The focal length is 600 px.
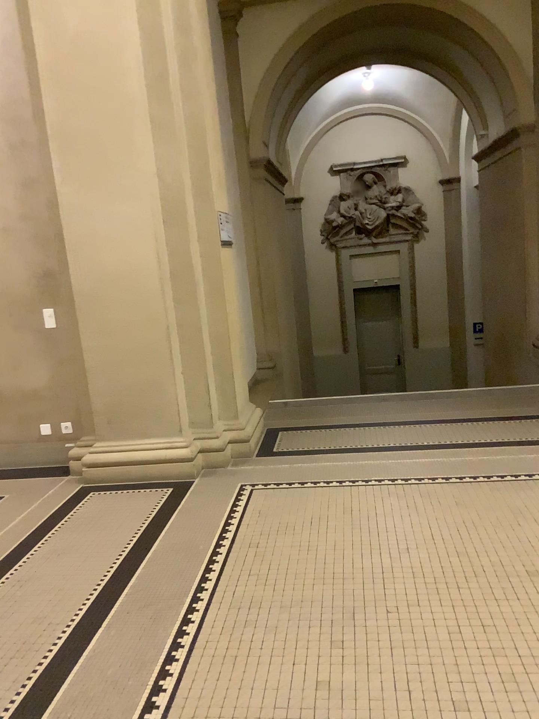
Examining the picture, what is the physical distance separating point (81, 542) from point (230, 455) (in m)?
1.39

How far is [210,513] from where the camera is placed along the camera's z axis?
350 centimetres

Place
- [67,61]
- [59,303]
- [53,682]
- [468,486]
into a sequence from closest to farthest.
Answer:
[53,682] → [468,486] → [67,61] → [59,303]

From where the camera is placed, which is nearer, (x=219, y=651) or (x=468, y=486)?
(x=219, y=651)

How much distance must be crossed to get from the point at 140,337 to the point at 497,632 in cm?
279

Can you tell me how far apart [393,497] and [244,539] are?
95cm

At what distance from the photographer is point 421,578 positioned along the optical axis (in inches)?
103

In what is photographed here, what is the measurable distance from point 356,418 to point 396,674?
2.96m

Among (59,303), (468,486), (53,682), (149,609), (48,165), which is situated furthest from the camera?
(59,303)

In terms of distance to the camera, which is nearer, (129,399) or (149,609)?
(149,609)

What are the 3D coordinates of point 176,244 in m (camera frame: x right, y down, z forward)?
(-0.64, -0.75, 4.15)

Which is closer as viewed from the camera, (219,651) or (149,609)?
(219,651)

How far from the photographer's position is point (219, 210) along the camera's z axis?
4.54 meters

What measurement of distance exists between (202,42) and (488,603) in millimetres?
3860

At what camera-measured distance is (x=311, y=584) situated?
2666 mm

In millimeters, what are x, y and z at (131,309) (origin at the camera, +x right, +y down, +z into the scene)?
(-930, -291, 4066)

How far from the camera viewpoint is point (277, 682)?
2.08m

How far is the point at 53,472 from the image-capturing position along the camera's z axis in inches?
182

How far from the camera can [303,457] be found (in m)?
4.30

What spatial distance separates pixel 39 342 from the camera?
15.0 ft

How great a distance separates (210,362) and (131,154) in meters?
1.54

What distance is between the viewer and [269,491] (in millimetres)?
3783

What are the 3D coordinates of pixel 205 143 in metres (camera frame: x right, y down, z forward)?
(-0.46, -1.50, 4.28)
